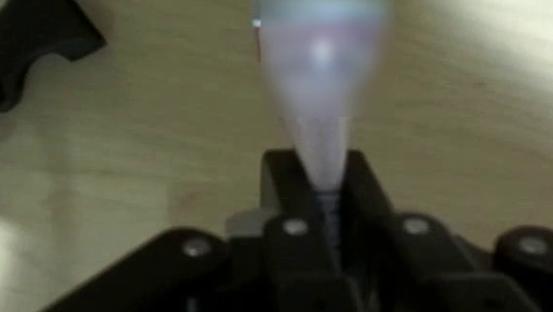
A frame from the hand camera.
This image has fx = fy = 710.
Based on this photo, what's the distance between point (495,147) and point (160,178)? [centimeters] About 10.7 centimeters, straight-line.
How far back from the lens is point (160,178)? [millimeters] About 228 millimeters from the camera.
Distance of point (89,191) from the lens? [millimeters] Close to 228 millimeters.
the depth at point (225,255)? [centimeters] Roughly 12.0 centimeters from the viewpoint.
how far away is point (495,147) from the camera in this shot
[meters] Roughly 0.234 meters from the viewpoint.
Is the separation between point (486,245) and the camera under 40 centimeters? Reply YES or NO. YES.
